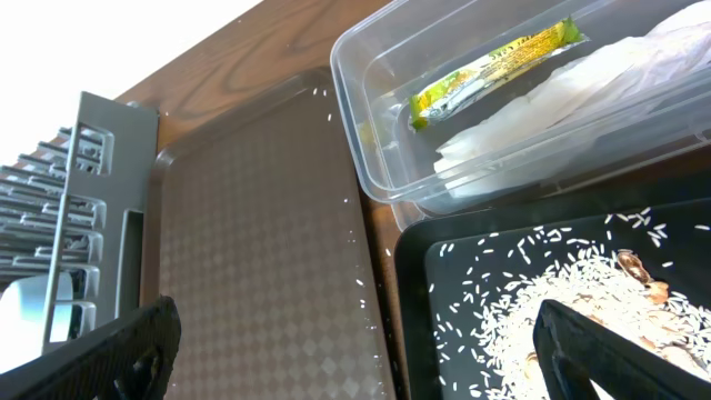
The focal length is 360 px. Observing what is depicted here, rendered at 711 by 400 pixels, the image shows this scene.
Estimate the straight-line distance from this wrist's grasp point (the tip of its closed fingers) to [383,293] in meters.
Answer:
0.207

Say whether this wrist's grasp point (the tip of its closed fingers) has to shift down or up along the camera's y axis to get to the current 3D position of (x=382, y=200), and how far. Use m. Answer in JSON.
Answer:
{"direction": "up", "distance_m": 0.034}

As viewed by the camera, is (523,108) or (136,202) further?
(136,202)

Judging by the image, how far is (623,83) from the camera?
0.759 feet

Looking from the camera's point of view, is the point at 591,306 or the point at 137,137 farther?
the point at 137,137

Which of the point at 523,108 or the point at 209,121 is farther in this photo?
the point at 209,121

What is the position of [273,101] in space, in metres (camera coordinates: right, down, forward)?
(-0.089, -0.110, 0.409)

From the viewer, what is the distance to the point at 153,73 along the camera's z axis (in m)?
0.560

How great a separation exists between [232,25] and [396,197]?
16.48 inches

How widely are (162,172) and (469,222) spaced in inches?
15.82

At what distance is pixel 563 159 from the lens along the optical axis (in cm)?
24.3

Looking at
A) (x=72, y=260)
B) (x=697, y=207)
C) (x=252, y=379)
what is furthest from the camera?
(x=72, y=260)

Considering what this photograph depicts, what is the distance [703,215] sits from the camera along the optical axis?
21.3 cm

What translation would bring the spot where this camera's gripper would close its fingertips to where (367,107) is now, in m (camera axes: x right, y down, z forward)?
(0.011, -0.100, 0.163)

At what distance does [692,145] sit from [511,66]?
12.1 cm

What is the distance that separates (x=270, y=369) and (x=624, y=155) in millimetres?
327

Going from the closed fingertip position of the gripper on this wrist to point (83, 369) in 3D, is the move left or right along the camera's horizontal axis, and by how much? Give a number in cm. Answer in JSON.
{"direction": "left", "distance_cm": 4.8}

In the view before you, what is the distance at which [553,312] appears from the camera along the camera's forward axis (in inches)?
3.45

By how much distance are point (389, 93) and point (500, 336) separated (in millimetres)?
204

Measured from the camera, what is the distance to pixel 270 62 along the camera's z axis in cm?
43.6

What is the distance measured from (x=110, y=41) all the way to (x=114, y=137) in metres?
0.148

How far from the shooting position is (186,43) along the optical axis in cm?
52.2

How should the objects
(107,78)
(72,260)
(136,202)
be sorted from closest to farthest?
1. (72,260)
2. (136,202)
3. (107,78)

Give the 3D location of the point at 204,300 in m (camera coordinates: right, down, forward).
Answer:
(-0.158, 0.110, 0.386)

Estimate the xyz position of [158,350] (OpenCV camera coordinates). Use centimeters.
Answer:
(-4.7, 3.7, 8.7)

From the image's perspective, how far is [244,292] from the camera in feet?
1.191

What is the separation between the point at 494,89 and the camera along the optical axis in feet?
0.913
